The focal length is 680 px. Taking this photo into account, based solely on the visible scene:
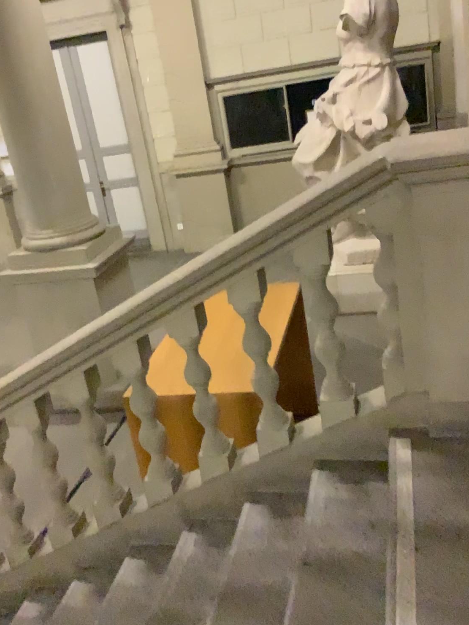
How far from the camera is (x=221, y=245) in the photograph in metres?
2.53

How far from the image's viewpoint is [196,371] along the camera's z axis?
108 inches

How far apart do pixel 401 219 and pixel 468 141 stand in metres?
0.32

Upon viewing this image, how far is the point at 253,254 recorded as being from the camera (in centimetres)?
241

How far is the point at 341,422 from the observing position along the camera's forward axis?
8.66 feet

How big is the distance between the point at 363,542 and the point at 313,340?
746 millimetres

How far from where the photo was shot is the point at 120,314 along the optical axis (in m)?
2.68

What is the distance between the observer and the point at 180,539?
2894 millimetres

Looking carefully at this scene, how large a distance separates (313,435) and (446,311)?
0.75 m

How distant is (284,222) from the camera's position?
7.75 feet

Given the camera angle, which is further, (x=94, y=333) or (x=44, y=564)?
(x=44, y=564)

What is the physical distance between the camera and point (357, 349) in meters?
2.55

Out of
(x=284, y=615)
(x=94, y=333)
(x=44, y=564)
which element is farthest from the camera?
(x=44, y=564)

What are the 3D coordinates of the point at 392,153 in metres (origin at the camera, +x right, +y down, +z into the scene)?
(0.51, -0.52, 2.17)

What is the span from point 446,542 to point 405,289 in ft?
2.69

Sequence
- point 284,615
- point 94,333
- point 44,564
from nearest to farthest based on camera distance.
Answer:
point 284,615, point 94,333, point 44,564

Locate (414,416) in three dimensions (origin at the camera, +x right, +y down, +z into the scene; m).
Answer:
(0.66, 0.38, 2.51)

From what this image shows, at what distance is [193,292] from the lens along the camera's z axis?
2.53m

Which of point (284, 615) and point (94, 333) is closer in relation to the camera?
point (284, 615)

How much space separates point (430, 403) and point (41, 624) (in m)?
2.02

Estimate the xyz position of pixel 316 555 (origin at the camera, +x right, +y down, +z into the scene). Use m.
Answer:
(0.27, 0.80, 2.28)

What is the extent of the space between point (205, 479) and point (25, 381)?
2.89 feet
